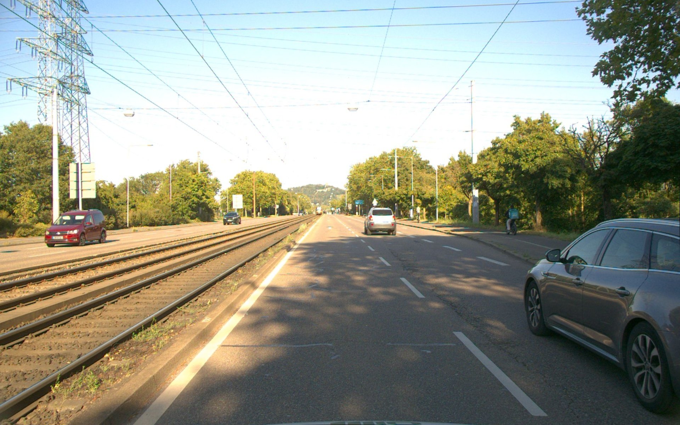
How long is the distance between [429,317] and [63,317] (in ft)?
19.8

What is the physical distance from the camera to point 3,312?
9.69 meters

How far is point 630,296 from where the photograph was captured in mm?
4896

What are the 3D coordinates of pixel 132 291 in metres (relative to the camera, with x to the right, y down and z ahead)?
(-4.34, 1.60, 11.67)

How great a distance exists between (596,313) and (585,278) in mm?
440

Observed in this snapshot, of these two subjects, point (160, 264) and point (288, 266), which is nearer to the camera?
point (288, 266)

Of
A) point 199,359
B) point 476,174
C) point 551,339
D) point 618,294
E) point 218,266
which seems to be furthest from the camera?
point 476,174

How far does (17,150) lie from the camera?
178 feet

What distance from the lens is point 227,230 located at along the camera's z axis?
45713 millimetres

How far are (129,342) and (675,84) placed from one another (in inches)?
446

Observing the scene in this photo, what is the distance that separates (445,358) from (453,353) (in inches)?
11.6

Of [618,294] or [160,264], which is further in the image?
[160,264]

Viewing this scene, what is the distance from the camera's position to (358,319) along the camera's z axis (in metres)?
8.37

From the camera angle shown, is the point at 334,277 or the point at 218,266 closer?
the point at 334,277

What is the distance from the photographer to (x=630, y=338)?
4.90m

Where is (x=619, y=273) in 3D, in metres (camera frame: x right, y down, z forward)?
(2.56, 0.58, 5.34)

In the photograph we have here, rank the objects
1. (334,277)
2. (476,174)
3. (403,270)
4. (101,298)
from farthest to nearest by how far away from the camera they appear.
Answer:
(476,174) → (403,270) → (334,277) → (101,298)

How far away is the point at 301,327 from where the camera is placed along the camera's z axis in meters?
7.78

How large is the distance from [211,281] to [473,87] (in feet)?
124

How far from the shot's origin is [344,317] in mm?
8530

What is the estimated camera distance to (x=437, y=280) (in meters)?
12.9

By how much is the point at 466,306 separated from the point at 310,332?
10.2 ft

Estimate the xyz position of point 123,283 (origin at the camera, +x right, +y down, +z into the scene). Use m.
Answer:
(-4.99, 1.60, 12.85)
